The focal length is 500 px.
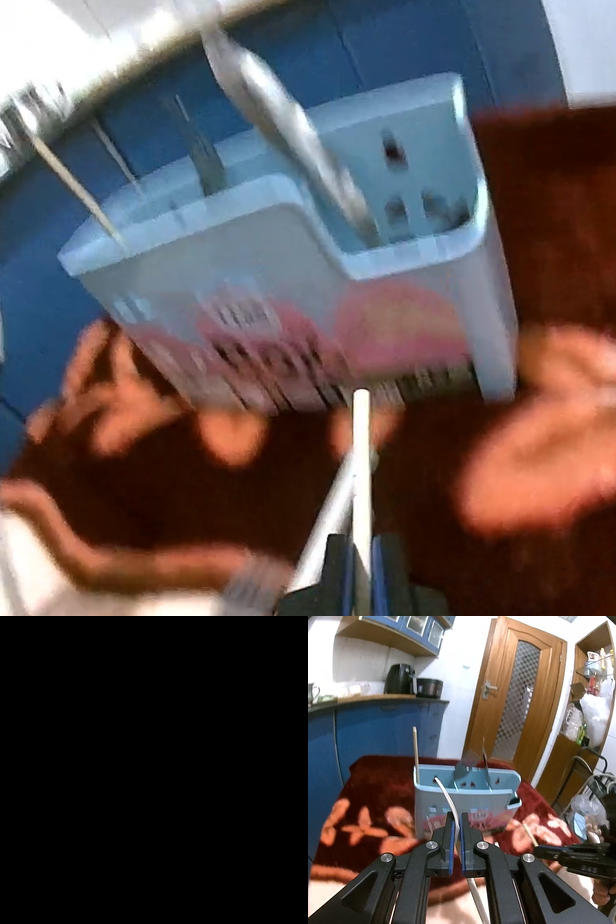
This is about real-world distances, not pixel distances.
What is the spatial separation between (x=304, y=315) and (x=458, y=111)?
0.334 feet

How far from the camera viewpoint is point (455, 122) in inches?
6.94

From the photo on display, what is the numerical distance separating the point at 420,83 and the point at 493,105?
27.3cm

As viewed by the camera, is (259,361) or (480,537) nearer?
(480,537)

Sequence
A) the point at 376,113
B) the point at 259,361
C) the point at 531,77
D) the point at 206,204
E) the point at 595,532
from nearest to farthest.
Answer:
1. the point at 595,532
2. the point at 376,113
3. the point at 259,361
4. the point at 206,204
5. the point at 531,77

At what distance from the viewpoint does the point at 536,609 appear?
0.12 metres

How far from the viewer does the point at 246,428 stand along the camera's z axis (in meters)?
0.24

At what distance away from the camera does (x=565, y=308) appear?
0.22m

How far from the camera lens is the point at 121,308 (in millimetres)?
238

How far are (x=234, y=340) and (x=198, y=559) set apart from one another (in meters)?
0.10

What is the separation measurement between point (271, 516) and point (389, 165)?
15.8 cm

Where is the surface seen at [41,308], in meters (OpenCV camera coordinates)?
(-0.416, -0.022, 0.694)

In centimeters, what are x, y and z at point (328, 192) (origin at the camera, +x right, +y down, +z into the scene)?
(0.8, -5.1, 21.3)

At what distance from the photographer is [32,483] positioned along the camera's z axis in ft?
1.03

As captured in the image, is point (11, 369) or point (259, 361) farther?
point (11, 369)

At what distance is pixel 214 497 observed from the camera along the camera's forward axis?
218mm

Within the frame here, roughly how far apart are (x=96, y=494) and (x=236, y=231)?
0.632 ft

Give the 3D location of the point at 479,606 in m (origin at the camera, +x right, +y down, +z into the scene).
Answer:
(0.054, 0.093, 0.127)

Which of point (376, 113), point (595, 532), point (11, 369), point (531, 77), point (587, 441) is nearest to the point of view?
point (595, 532)

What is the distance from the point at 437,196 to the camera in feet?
0.68

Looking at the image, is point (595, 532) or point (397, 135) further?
point (397, 135)

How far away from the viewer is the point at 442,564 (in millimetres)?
145

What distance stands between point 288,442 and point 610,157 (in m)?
0.29
